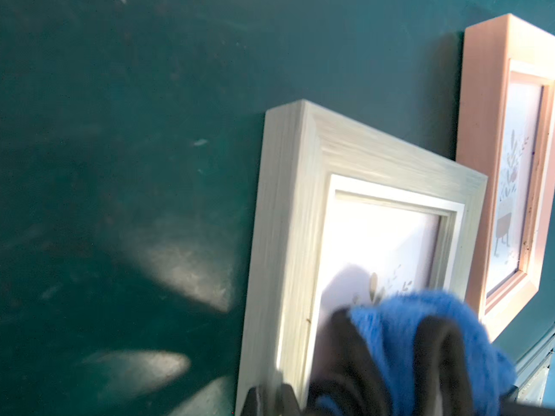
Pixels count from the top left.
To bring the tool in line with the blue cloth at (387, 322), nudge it right.
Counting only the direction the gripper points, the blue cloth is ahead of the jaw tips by 2.4 centimetres.
